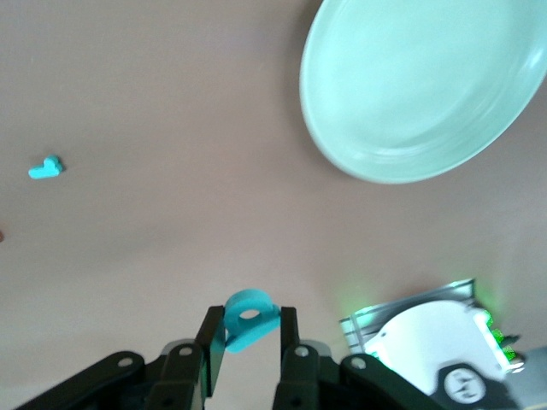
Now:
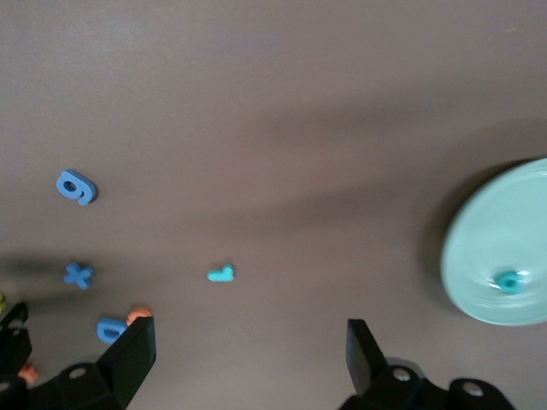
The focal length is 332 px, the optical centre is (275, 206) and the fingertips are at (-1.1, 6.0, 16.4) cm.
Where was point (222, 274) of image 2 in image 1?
[46, 169]
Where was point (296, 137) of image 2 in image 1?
out of view
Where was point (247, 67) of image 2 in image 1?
out of view
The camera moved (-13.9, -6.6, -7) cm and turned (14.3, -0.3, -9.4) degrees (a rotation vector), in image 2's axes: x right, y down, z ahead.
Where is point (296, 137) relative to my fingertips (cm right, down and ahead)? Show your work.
Same point in image 1: out of view, so can't triangulate
Depth ~ 30.7 cm
Right of the camera = (x - centre x) * depth / focal length = (296 - 275) * 30.7 / 332 = 1.9 cm
Down from the camera = (y - centre y) * depth / focal length = (137 - 206) * 30.7 / 332 = -6.4 cm
Offset = (right, down, depth) - fingertips = (1.9, -6.4, 30.7) - (-1.1, 6.0, 16.4) = (3.0, -12.4, 14.3) cm
Would closing now pinch that exact spot? no
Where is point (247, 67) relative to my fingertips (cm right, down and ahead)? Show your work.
Same point in image 1: out of view, so can't triangulate
Depth ~ 28.2 cm
Right of the camera = (x - centre x) * depth / focal length = (247 - 275) * 28.2 / 332 = -2.4 cm
Down from the camera = (y - centre y) * depth / focal length = (67 - 206) * 28.2 / 332 = -11.8 cm
Offset = (right, down, depth) - fingertips = (-2.4, -11.8, 28.2) - (-1.1, 6.0, 16.4) = (-1.3, -17.8, 11.8) cm
Would closing now pinch that exact spot? no
